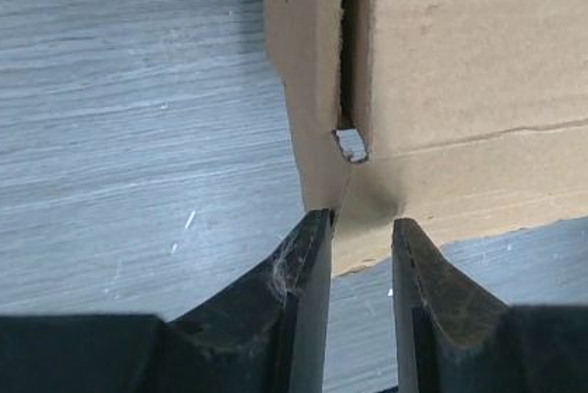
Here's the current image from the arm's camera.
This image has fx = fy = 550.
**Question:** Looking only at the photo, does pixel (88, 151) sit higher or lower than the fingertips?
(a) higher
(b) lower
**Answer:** (a)

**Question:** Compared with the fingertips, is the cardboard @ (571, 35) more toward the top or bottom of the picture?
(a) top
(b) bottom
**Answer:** (a)

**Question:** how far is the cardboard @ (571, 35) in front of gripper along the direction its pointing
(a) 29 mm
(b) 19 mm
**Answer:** (a)

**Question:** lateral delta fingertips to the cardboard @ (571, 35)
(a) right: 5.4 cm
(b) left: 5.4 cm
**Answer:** (a)

